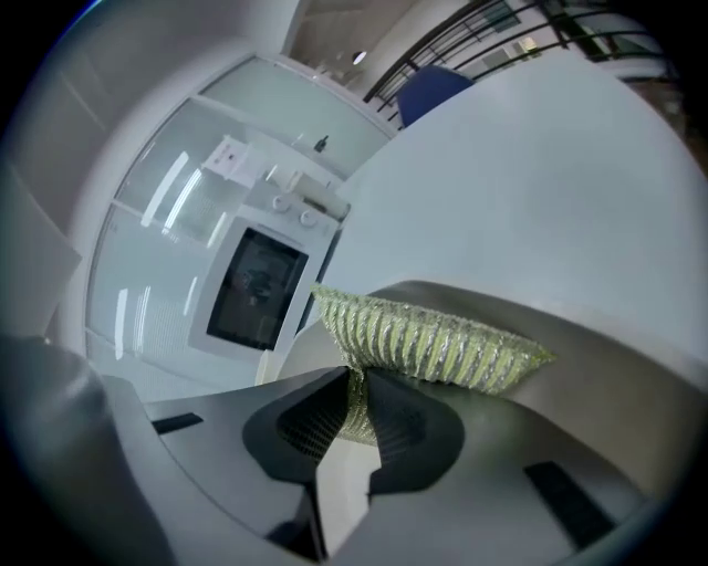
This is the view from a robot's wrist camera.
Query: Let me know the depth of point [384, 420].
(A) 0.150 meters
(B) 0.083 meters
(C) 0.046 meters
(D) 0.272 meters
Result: (B)
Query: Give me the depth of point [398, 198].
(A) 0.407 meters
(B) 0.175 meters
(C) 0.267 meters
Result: (C)
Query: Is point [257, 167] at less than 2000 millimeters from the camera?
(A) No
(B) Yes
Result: (B)
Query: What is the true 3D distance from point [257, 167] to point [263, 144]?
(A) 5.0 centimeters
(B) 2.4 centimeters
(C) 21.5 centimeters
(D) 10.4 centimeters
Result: (C)
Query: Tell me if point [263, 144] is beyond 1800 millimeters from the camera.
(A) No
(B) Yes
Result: (A)
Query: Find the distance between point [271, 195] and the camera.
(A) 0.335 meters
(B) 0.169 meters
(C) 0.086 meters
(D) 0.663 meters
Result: (A)
